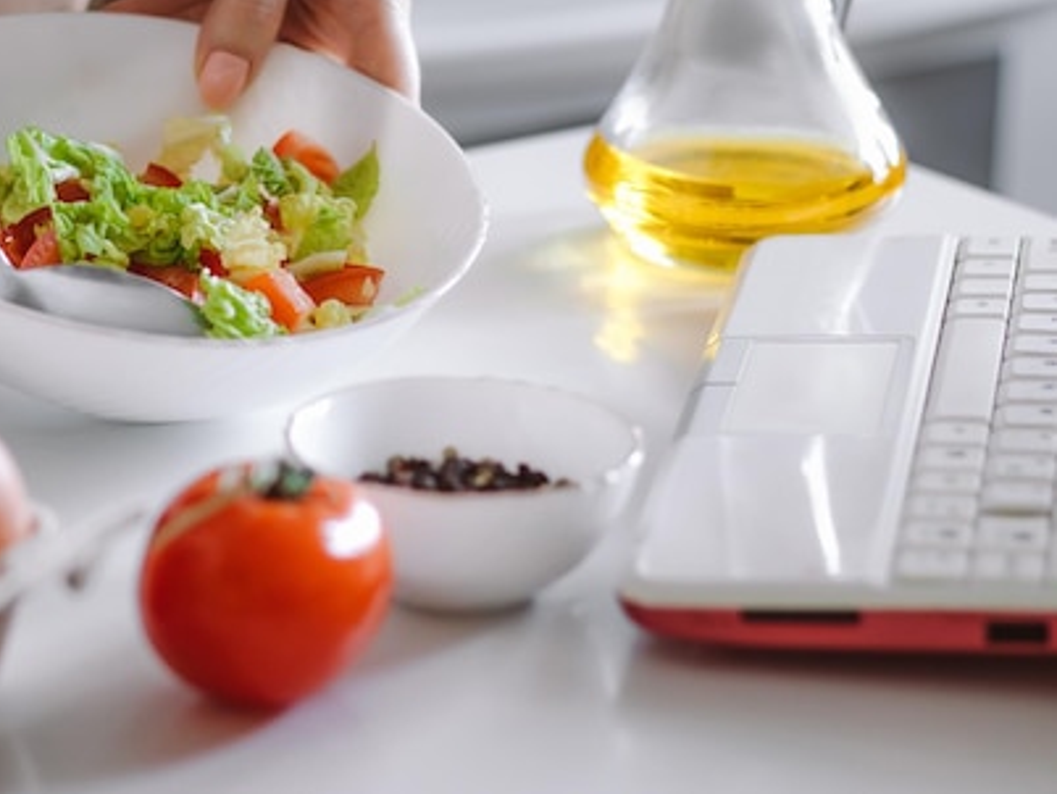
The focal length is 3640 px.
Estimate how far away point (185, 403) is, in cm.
100.5
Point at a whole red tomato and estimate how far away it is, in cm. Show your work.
Pixel: (264, 582)
Edge pixels: (151, 642), (379, 519)
Span in the image = sqrt((379 - 151)^2 + (642 - 519)^2) = 259 px
Physical span ≈ 6.2 cm
Distance = focal length * physical span / span in the image = 3640 * 6.2 / 259 = 87.1 cm
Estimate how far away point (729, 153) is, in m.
1.172
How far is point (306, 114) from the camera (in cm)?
118.1
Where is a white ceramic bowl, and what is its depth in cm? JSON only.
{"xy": [132, 119], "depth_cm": 119.3}
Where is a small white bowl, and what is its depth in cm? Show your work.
Pixel: (477, 521)
Edge pixels: (287, 440), (621, 511)
Span in the image = sqrt((621 - 287)^2 + (511 - 440)^2) = 341 px
Physical span ≈ 8.8 cm
Distance = focal length * physical span / span in the image = 3640 * 8.8 / 341 = 93.9 cm
